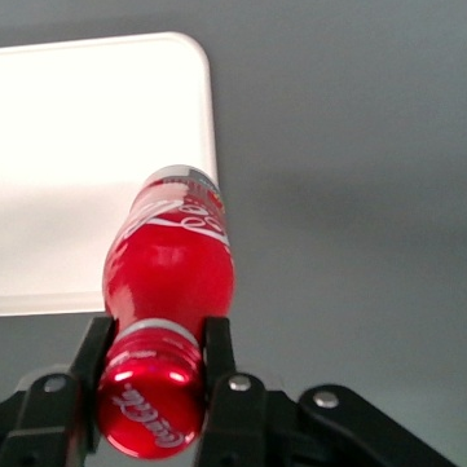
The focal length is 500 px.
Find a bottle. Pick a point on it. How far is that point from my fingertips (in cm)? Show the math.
Where the fingertips would meet: at (153, 345), depth ≈ 15.5 cm
Bottle: at (166, 265), depth ≈ 16.8 cm
Ahead = object depth − fingertip depth = 16.8 − 15.5 = 1.3 cm
Right of the fingertips ≈ 0.4 cm
Down from the fingertips ≈ -2.2 cm
Distance = √(ahead² + right² + down²) = √(1.3² + 0.4² + (-2.2)²) = 2.6 cm
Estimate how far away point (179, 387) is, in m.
0.12
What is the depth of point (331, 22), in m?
0.45
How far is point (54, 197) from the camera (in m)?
0.49
